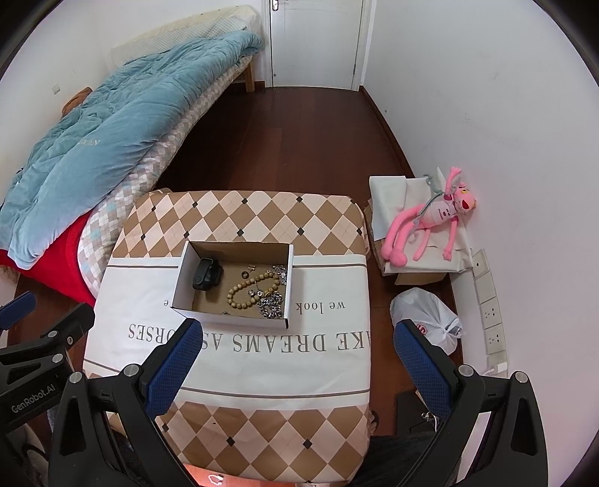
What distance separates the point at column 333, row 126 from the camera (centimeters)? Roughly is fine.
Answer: 145 centimeters.
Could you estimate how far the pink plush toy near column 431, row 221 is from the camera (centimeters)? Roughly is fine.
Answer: 73 centimeters.
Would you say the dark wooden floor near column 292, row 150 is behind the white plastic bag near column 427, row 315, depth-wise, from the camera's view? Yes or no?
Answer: Yes.
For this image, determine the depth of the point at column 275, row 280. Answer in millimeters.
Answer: 394 millimeters.
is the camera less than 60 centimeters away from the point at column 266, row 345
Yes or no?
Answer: Yes.
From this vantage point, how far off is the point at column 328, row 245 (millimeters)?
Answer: 439 millimeters.
